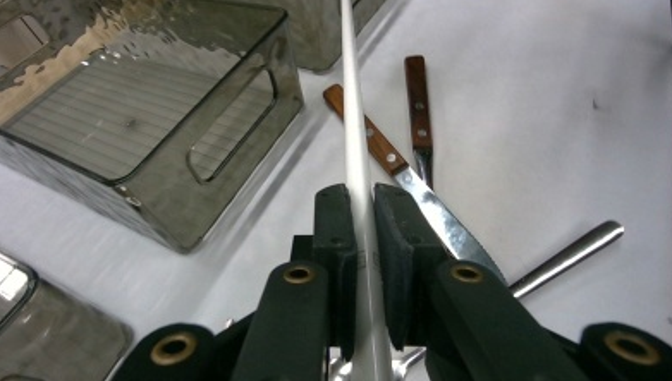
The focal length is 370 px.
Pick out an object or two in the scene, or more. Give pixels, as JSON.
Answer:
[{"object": "long white chopstick", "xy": [353, 112]}]

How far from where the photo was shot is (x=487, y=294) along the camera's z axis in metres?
0.06

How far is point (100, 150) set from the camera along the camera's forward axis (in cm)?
29.4

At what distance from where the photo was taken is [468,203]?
22.8cm

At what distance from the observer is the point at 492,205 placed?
22.5 cm

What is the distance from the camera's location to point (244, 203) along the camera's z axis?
24.7 cm

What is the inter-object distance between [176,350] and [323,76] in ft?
0.94

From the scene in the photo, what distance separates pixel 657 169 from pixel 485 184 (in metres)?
0.10

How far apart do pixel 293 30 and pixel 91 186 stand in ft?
0.61

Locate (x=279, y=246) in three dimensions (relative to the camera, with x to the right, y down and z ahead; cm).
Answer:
(-3.4, 3.4, 22.5)

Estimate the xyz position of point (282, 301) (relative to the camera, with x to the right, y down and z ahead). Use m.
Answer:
(-0.009, 0.019, 0.063)

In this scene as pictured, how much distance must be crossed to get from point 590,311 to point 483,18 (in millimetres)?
264

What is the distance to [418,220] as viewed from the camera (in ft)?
0.28

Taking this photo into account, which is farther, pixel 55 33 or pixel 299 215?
pixel 55 33

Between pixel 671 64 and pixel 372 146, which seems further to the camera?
pixel 671 64

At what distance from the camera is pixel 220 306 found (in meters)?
0.21

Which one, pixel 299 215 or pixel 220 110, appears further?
pixel 299 215

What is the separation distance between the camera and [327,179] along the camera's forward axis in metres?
0.25
